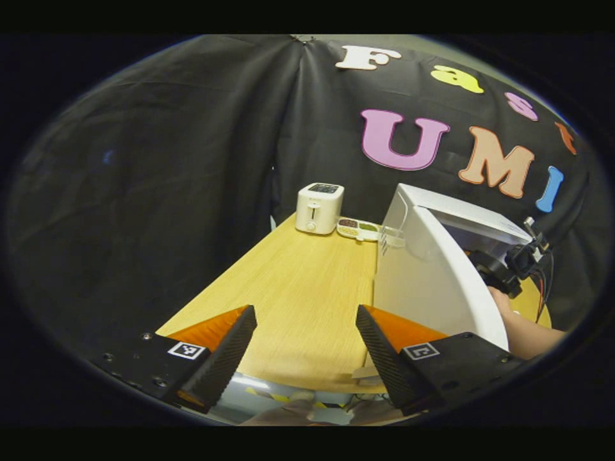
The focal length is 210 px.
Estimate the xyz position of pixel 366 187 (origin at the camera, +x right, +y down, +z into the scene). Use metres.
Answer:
(0.223, -0.184, 0.741)

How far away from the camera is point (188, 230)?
54.2 centimetres

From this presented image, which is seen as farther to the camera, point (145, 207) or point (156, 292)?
point (156, 292)

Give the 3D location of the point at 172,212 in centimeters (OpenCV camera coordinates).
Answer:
(-37.2, -5.6, 47.4)

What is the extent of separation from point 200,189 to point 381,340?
60.1 centimetres

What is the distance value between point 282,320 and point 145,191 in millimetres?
462

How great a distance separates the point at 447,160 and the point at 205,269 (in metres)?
0.96

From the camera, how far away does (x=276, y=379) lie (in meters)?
0.21

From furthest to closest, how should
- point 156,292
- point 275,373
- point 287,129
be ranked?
point 287,129, point 156,292, point 275,373

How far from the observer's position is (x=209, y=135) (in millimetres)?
480

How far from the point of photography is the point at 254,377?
209 millimetres

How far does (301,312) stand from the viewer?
13.68 inches

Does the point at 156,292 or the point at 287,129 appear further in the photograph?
the point at 287,129

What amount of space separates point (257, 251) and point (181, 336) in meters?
0.43

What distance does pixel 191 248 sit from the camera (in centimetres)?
56.6

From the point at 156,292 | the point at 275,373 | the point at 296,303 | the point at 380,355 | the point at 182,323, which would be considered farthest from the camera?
the point at 156,292

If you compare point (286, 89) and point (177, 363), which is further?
point (286, 89)

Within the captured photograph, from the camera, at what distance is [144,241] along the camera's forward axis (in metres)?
0.41

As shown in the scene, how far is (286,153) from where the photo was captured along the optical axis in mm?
740

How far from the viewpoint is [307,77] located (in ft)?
1.95

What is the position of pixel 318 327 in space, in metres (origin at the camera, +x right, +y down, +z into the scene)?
(0.019, 0.192, 0.319)

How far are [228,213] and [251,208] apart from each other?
0.12 meters

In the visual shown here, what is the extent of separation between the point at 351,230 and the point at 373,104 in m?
0.54
